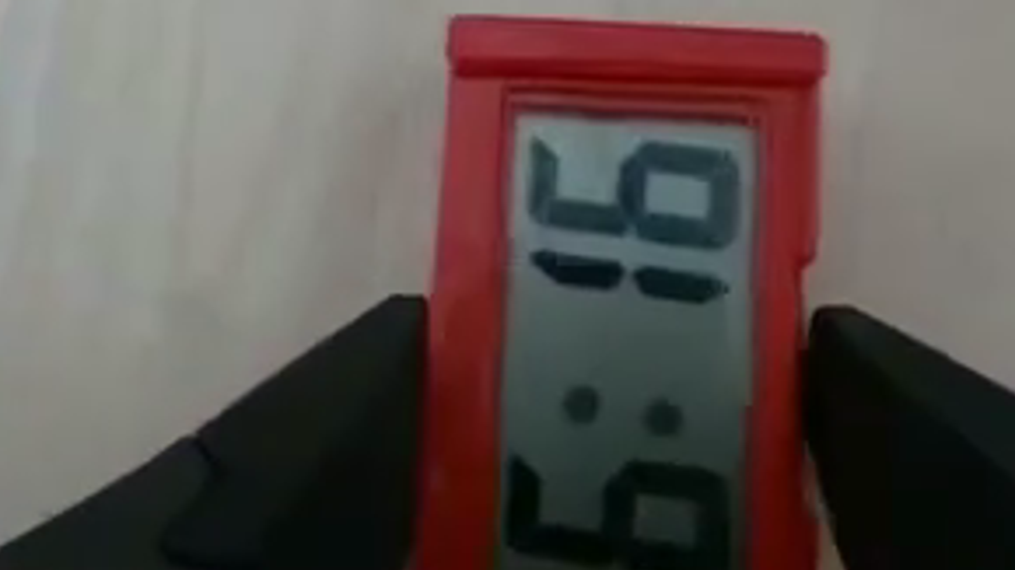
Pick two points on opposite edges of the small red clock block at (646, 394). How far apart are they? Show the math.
Actual span ≈ 3.1 cm
Edges: (427, 383), (798, 402)
Apparent span = √((798 - 427)² + (402 - 383)²) = 371 px
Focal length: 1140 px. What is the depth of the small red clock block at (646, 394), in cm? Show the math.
Depth = focal length · actual span / apparent span = 1140 · 3.1 / 371 = 9.5 cm
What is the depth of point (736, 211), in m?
0.097
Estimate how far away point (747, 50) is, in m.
0.099
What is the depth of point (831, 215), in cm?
11.1
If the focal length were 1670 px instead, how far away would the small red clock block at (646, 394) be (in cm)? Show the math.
Depth = focal length · actual span / apparent span = 1670 · 3.1 / 371 = 14.0 cm
